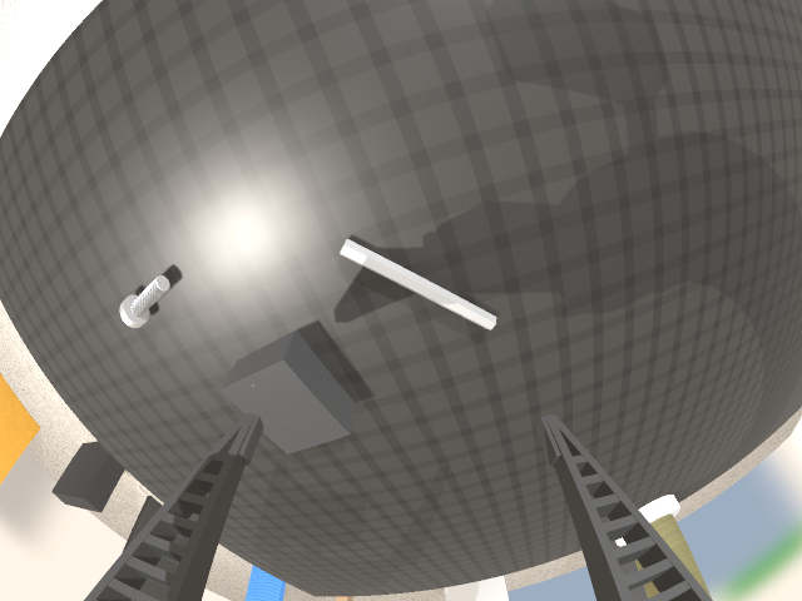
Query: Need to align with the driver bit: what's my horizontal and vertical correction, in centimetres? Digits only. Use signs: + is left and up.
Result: [-0.6, 2.9]
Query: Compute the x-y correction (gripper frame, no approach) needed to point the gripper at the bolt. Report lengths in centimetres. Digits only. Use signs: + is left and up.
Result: [11.3, 2.5]
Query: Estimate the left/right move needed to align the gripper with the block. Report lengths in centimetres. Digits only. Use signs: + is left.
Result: 4.4
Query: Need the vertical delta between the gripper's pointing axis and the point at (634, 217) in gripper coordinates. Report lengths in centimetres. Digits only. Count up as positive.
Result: 5.8
